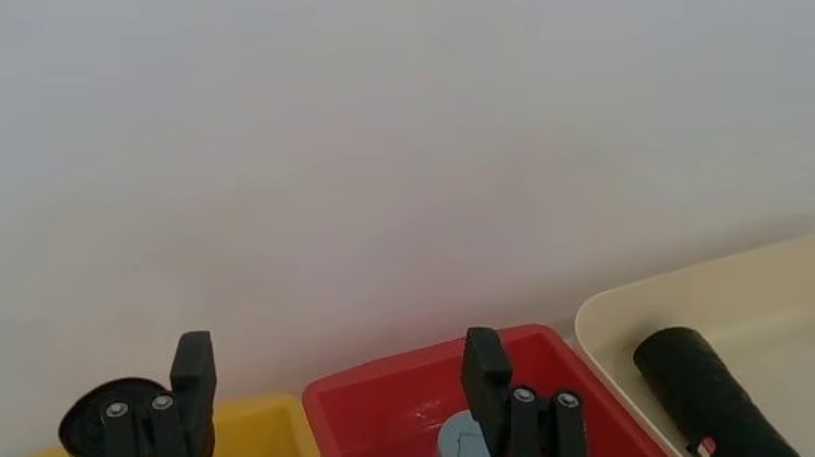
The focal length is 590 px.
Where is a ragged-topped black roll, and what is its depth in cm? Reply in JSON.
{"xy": [710, 406], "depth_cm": 41.1}
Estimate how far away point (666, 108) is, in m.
0.414
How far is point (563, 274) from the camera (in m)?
0.476
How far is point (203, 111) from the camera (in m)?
0.313
